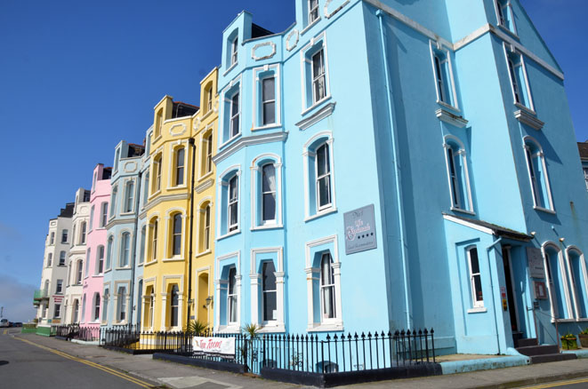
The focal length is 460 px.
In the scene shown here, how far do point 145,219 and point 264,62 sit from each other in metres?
12.8

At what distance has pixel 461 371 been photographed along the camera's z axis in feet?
35.7

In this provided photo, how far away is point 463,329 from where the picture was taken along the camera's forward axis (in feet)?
44.3

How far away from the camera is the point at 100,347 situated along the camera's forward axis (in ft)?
78.9

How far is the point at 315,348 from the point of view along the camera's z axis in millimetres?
14000

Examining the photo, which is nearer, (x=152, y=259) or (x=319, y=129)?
(x=319, y=129)

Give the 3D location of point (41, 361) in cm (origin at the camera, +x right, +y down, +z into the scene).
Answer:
(-959, 633, 1736)

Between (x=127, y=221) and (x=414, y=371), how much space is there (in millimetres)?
23137

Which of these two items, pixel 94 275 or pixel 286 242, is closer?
pixel 286 242

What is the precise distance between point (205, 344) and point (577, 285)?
13.4 meters

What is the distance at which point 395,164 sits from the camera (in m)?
13.8

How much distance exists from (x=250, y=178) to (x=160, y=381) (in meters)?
8.04

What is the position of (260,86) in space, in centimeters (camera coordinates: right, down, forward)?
(-138, -442, 1869)

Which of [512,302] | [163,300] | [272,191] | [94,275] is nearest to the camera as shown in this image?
[512,302]

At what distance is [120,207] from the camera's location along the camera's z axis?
29625mm

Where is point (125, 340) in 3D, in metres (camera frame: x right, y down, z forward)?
(-8.41, 7.32, 22.88)

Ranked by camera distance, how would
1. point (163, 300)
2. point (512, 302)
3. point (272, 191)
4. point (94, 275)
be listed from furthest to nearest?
point (94, 275), point (163, 300), point (272, 191), point (512, 302)

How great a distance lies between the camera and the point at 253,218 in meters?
16.9

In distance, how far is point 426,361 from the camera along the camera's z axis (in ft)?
38.4

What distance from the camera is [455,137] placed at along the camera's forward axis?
1636cm

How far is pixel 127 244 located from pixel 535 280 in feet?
76.9

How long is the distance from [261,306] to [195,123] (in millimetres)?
11463
